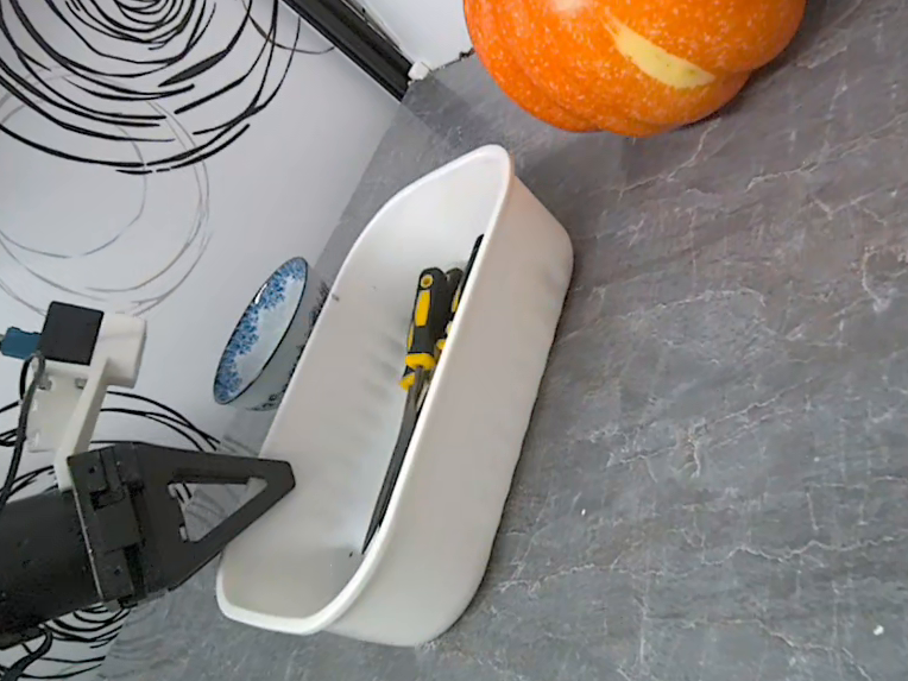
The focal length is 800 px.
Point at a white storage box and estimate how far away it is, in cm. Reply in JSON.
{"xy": [304, 581], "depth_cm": 43.8}
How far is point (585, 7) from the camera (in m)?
0.332
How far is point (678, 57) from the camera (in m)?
0.338
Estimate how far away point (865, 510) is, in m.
0.249
